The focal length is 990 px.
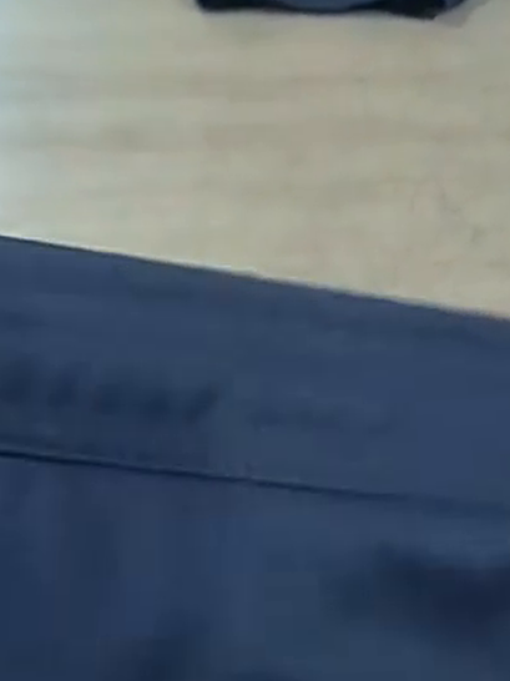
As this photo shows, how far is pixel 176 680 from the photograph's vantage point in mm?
160

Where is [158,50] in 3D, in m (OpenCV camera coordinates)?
(-0.079, -0.239, 0.802)

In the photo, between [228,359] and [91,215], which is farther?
[91,215]

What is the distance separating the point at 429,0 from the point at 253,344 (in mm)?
740

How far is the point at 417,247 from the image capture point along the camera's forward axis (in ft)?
2.174

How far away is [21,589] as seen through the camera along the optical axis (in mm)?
160

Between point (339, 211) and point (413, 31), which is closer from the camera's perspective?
point (339, 211)

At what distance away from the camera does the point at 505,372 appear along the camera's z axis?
0.179 metres

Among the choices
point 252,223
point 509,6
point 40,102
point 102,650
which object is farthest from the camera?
point 509,6

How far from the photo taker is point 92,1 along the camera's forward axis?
852 millimetres

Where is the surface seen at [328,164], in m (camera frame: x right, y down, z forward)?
(0.054, -0.129, 0.712)

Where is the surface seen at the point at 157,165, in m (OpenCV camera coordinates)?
(-0.070, -0.127, 0.712)

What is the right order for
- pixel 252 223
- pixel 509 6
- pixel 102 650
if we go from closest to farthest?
pixel 102 650 → pixel 252 223 → pixel 509 6

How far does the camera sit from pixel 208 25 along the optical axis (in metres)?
0.827

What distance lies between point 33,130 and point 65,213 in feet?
0.321

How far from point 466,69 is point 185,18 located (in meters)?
0.245

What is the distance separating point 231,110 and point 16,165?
6.50 inches

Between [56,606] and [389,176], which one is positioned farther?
[389,176]

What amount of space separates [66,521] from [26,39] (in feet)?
2.380

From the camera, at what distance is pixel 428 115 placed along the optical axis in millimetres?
757

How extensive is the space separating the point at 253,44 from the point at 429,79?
149 mm

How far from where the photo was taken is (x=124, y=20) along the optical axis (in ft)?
2.731

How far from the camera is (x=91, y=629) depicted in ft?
0.519
